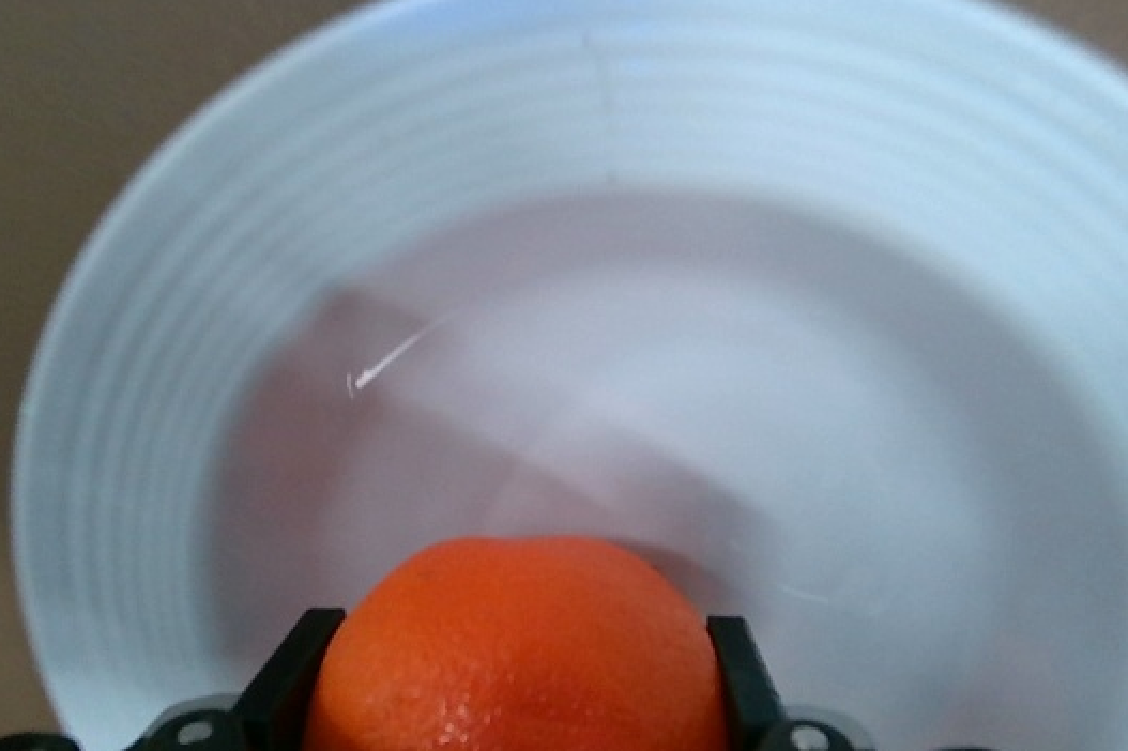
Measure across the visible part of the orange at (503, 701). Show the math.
Real size ≈ 6.1 cm
Endpoints: (313, 701), (720, 701)
Size in the image = 720 - 313 = 407 px
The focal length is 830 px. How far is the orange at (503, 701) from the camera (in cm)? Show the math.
Distance = focal length * real size / size in the image = 830 * 6.1 / 407 = 12.4 cm
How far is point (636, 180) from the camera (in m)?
0.13
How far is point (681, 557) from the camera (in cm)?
15.4
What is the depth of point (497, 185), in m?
0.13
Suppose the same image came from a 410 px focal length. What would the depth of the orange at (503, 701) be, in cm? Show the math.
Distance = focal length * real size / size in the image = 410 * 6.1 / 407 = 6.1 cm
